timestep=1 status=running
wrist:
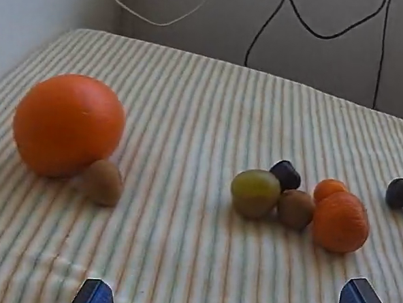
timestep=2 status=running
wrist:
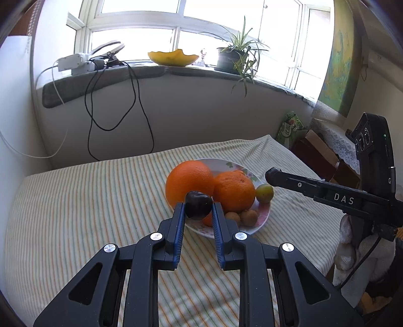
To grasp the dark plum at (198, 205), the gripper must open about 2.1 centimetres.
